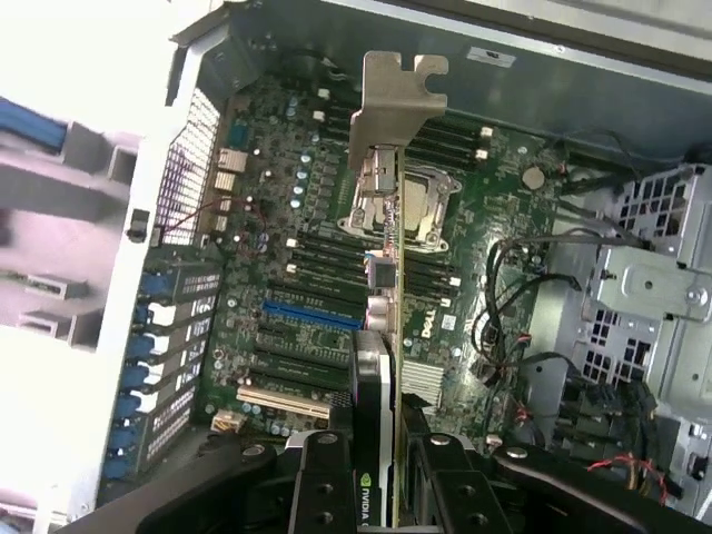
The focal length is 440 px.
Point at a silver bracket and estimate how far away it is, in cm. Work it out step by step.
Position in the image: (639, 283)
Opposite edges: (647, 316), (660, 254)
Apparent size = √((660 − 647)² + (316 − 254)²) = 63 px
Real size ≈ 4.7 cm
Distance from the camera = focal length × real size ÷ apparent size = 440 × 4.7 ÷ 63 = 32.8 cm
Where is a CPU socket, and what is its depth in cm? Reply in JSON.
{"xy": [431, 186], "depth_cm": 39.3}
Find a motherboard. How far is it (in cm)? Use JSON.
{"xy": [290, 227], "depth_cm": 39.8}
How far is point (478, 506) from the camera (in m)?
0.077
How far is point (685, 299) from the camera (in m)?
0.322
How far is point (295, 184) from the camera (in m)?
0.397
